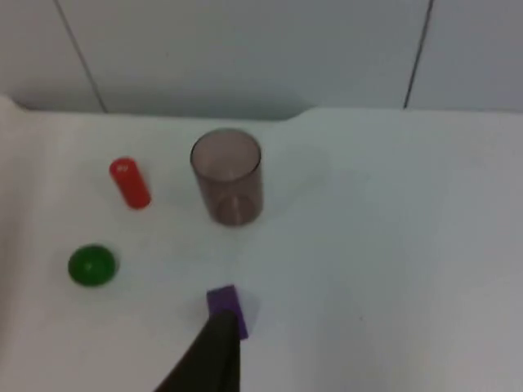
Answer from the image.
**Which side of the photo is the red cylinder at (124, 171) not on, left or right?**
Right.

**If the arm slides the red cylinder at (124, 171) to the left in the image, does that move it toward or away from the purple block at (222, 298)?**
Away from.

